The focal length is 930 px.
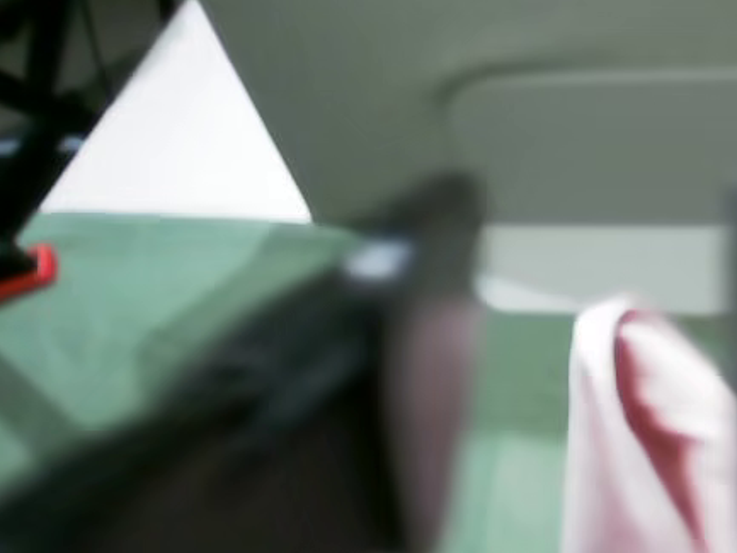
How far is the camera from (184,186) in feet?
2.05

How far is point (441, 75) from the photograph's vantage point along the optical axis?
1.473ft

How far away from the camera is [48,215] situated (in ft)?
2.16

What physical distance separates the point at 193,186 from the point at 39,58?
19.8 cm

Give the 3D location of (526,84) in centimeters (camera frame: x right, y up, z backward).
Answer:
(7.4, 9.1, -43.2)

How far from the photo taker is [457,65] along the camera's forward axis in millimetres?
440

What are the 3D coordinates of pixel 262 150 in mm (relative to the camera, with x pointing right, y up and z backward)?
(-61, 79, -622)

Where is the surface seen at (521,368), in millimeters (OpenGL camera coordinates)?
(72, -43, -432)

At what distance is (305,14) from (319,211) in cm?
13.4

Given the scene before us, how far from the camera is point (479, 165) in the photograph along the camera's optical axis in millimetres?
483

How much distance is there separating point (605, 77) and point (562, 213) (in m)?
0.09

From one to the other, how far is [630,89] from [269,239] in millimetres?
235

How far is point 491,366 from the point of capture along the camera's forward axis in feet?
1.44

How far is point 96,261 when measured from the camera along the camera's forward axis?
1.982 feet

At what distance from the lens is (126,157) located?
2.198 ft

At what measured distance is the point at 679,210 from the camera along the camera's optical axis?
45.1 centimetres
